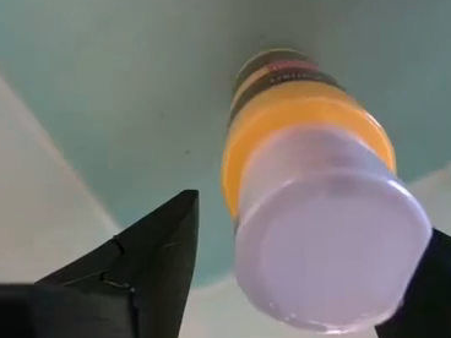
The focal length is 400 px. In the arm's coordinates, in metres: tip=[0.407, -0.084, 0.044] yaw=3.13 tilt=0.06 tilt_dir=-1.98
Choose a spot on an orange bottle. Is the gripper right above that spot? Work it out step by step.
Orange bottle: at (298, 147)
Spot straight below the gripper: (270, 207)
Gap right in the image ≈ 0.000 m
Gap up in the image ≈ 0.029 m
Image right, in the arm's axes = (cos(yaw), sin(yaw)) = (cos(3.13), sin(3.13)) = (-1.000, 0.012)
Image up, in the arm's axes = (-sin(yaw), cos(yaw)) = (-0.012, -1.000)
Move = gap right × image right + gap up × image up = 0.000 × (-1.000, 0.012) + 0.029 × (-0.012, -1.000) = (0.000, -0.029) m
Goal = tip + move = (0.407, -0.084) + (0.000, -0.029) = (0.407, -0.113) m
Length of the move = √(0.000² + (-0.029)²) = 0.029 m
Lined up (within 0.02 m)? 0.029 ≥ 0.02, so no
